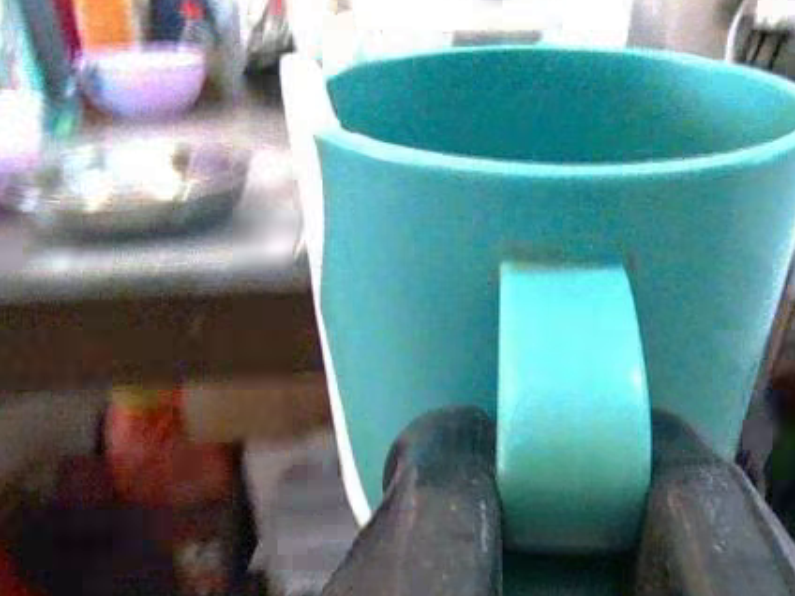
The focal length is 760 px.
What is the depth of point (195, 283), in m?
0.457
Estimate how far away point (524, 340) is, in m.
0.075
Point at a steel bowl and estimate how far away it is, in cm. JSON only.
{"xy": [107, 208], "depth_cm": 45.9}
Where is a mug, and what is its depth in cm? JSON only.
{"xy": [550, 231], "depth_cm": 8.1}
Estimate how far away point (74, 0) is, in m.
0.895
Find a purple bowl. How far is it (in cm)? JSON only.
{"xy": [137, 81], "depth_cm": 84.0}
